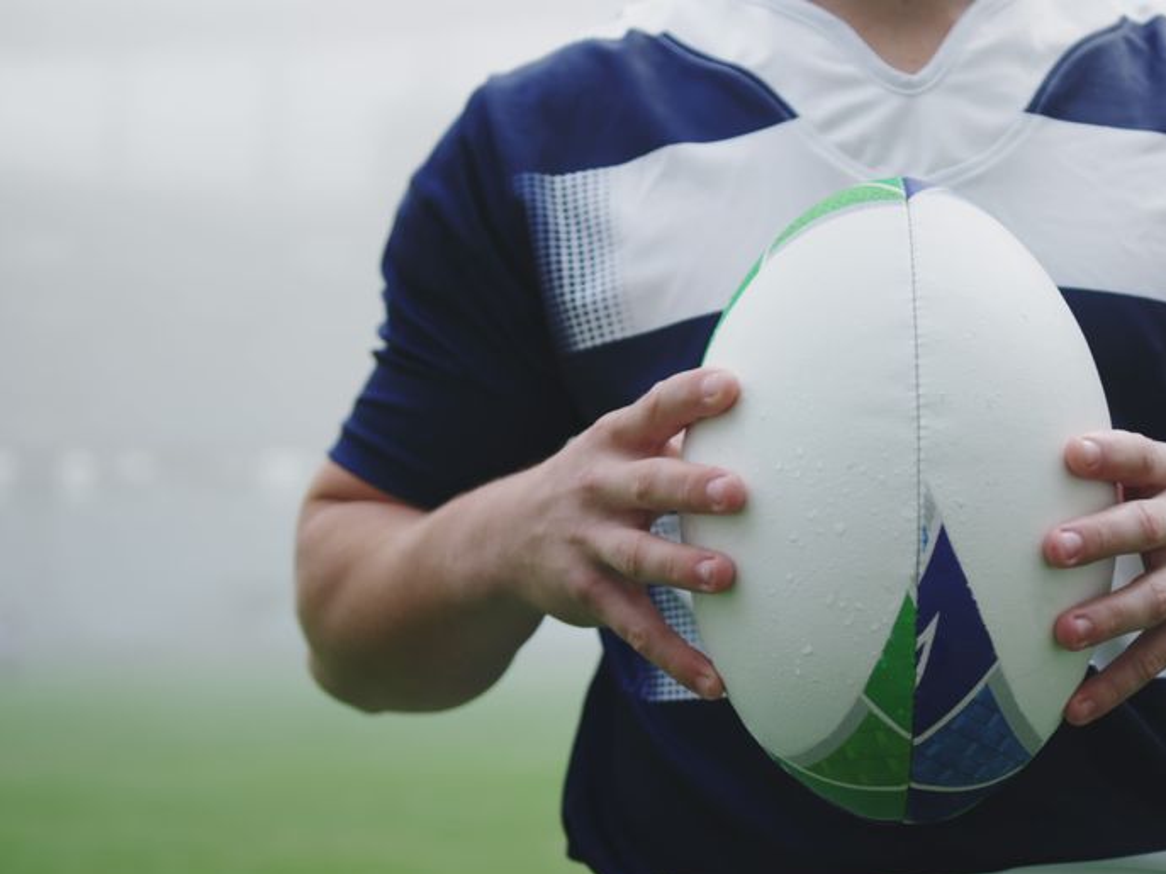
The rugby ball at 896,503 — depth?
About 102.7 cm.
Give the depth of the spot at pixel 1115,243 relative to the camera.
About 117.6 cm.
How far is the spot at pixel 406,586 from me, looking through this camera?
About 115.1 cm.
